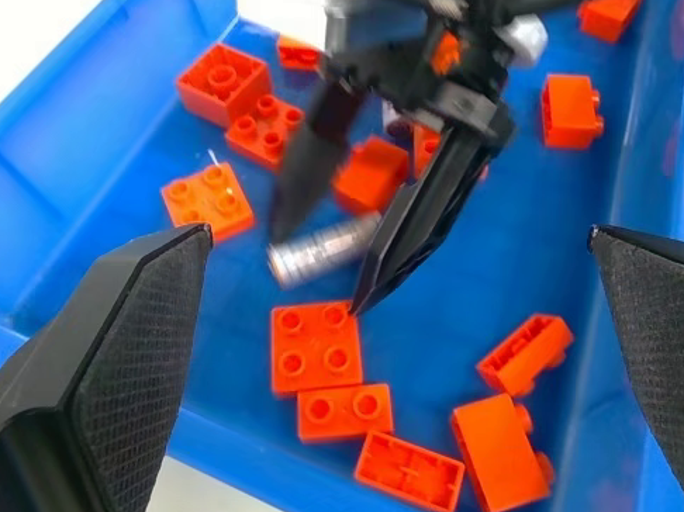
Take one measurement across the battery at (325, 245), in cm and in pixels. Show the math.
True size: about 1.6 cm
Endpoints: (321, 231), (333, 269)
Size in pixels = sqrt((333 - 321)^2 + (269 - 231)^2) = 40 px
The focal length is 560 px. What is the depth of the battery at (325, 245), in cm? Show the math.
Distance from the camera = focal length * true size / size in pixels = 560 * 1.6 / 40 = 22.4 cm
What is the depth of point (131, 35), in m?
0.24
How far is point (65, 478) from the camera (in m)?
0.06
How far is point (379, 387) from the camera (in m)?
0.18
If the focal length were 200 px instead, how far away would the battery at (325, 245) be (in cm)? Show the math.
Distance from the camera = focal length * true size / size in pixels = 200 * 1.6 / 40 = 8.0 cm
